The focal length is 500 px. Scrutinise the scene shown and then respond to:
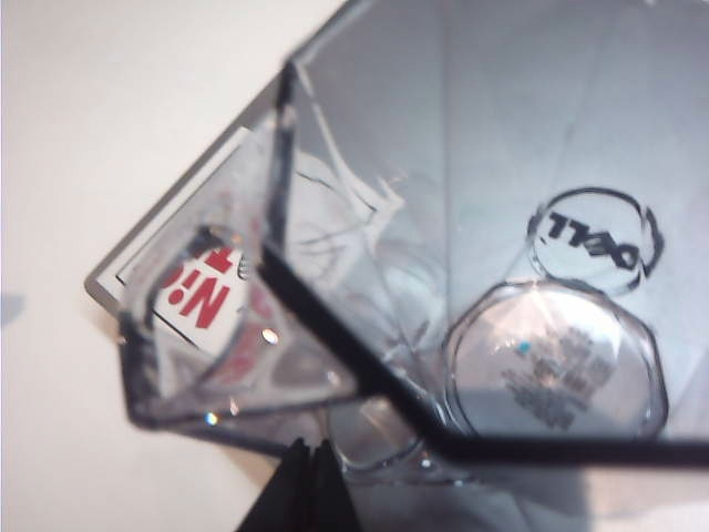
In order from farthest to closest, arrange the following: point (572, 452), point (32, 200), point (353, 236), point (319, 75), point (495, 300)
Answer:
point (32, 200) > point (319, 75) > point (353, 236) > point (495, 300) > point (572, 452)

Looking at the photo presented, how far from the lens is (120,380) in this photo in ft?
0.676

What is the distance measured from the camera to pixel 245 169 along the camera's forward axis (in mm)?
217

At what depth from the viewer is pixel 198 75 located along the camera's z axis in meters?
0.294

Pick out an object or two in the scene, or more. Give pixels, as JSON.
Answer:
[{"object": "water cup", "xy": [499, 166]}]

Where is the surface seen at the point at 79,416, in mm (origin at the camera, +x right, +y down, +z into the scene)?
(-113, 61, 203)

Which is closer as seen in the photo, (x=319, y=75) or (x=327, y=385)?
(x=327, y=385)

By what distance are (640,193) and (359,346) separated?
0.337 ft

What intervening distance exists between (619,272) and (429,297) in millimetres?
57

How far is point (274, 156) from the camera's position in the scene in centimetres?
21.5

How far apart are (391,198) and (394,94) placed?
0.177 feet

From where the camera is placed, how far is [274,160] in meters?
0.215

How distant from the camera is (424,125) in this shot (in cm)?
20.1

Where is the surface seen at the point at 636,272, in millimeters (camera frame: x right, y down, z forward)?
(82, 2, 151)

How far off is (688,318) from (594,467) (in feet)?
0.162

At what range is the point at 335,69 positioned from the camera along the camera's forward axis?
0.232 metres

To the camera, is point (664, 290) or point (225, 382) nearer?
point (664, 290)

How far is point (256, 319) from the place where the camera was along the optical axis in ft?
0.584
